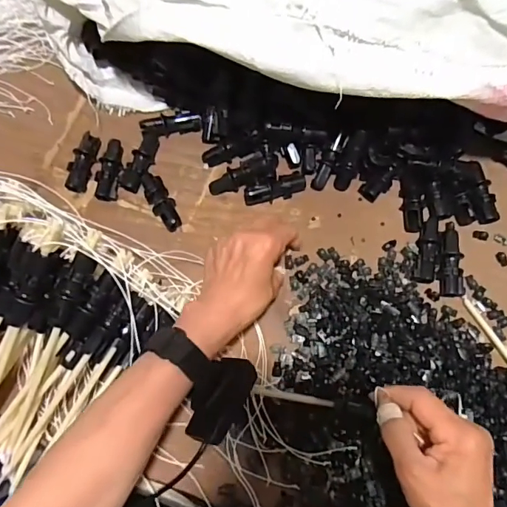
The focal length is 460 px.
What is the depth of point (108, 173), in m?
0.489
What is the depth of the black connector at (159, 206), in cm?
48.7
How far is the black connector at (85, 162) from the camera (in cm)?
50.0
